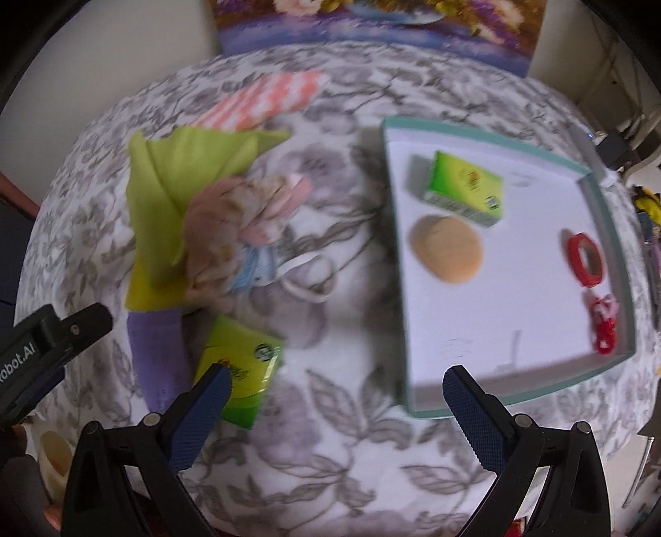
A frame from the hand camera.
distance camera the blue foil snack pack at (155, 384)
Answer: I can't answer that: there isn't a blue foil snack pack in the photo.
For this image, determine the depth of the surface at (296, 341).
Answer: roughly 16.7 centimeters
Judging from the image, how far is the surface at (376, 470) from the surface at (391, 466)?
Answer: roughly 1.1 centimeters
